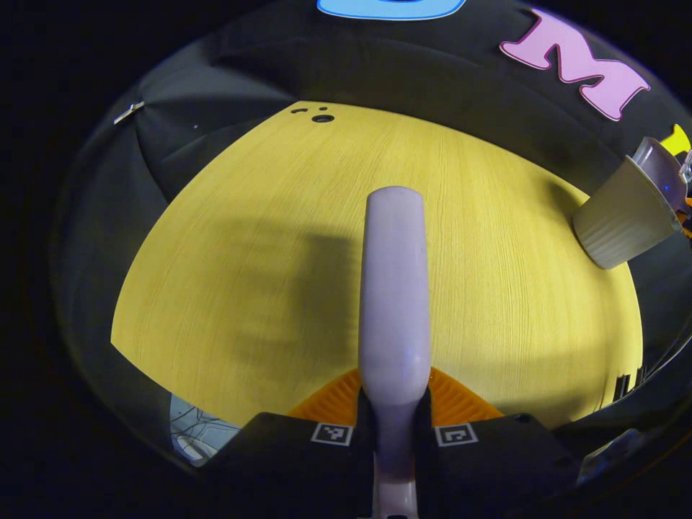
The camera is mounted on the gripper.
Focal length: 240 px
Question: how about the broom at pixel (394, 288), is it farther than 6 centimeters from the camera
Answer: Yes.

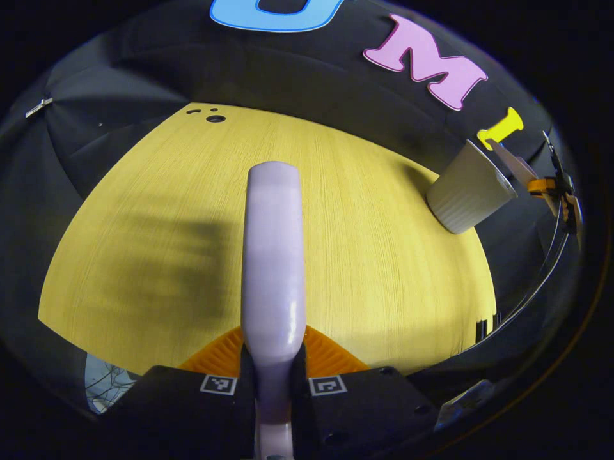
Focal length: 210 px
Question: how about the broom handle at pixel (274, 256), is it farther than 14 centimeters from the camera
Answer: No.

